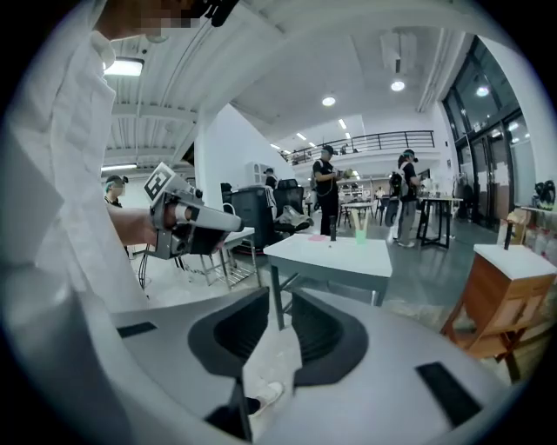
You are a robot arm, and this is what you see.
(1) Give the depth of the thin toothbrush at pixel 357,221 relative to the camera. [metres] Leave out the unit.
Solution: 0.76
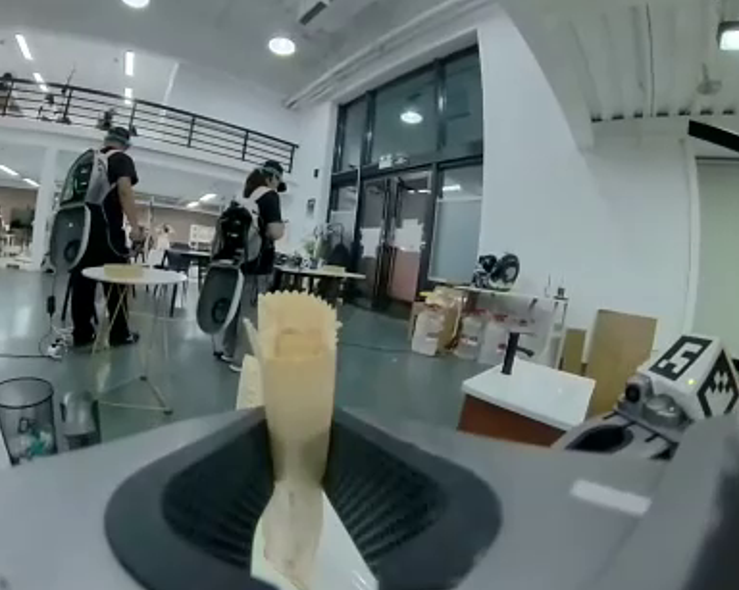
(2) Give the depth of pixel 335,79 relative to the camera. [metres] Leave out the unit.
Solution: 5.26
